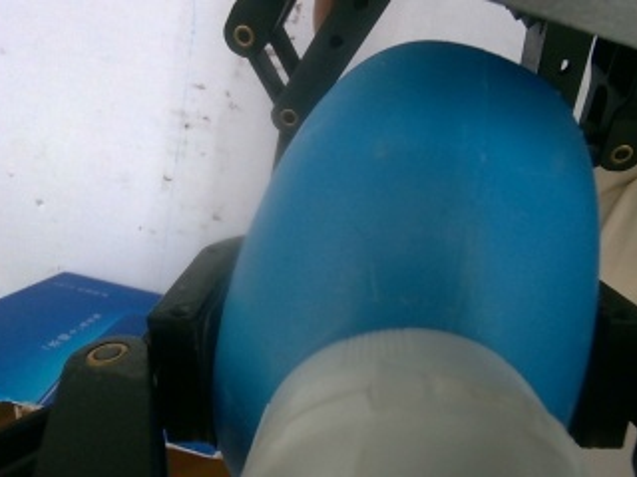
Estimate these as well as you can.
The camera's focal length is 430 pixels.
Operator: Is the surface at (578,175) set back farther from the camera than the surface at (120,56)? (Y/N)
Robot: N.
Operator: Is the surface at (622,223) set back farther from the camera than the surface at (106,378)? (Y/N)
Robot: Y.
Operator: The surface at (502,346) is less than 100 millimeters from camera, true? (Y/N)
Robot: Y.
